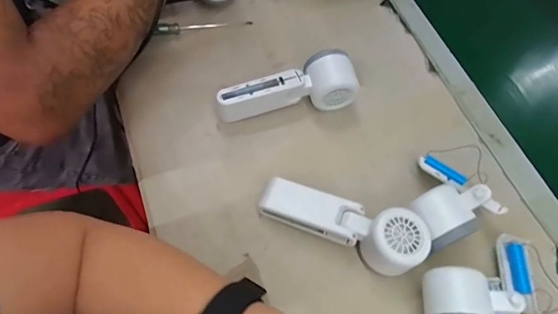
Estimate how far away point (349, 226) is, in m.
0.373
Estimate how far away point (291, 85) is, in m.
0.438
